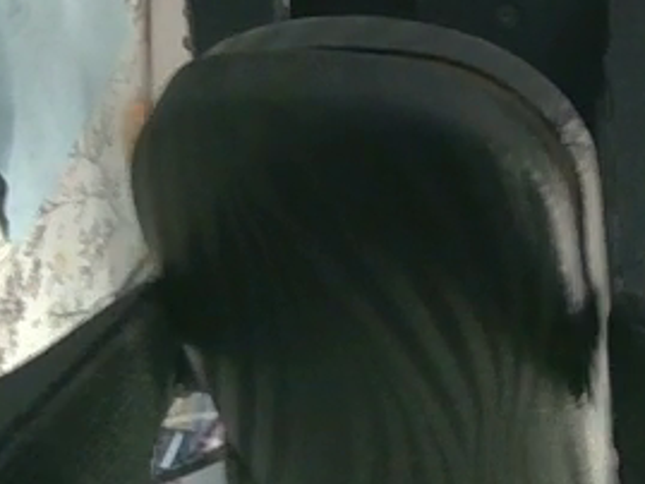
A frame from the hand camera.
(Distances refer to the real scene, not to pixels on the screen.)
[request] From the point at 51,439, how far is the point at 135,257?
[reply] approx. 424 mm
[request] Report the depth value at the point at 51,439.
[reply] approx. 101 mm
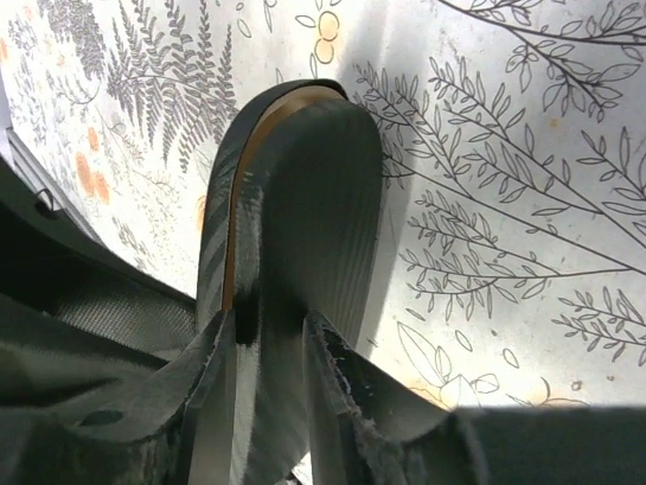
[request] From the point at 240,52, how far is the point at 358,88?
[reply] approx. 67 mm
[request] Report the depth value at the point at 110,325.
[reply] approx. 181 mm
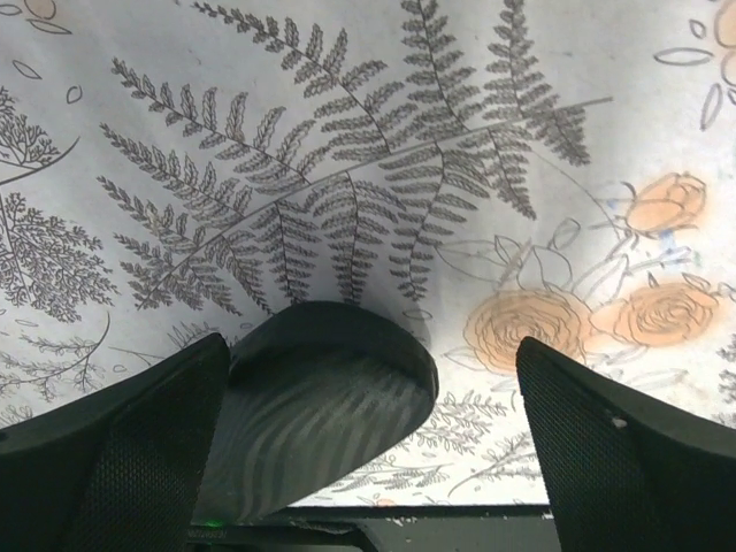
[request] From the point at 653,54, how far is the point at 442,330?
[reply] approx. 97 mm
[request] Report the depth value at the point at 183,398.
[reply] approx. 114 mm
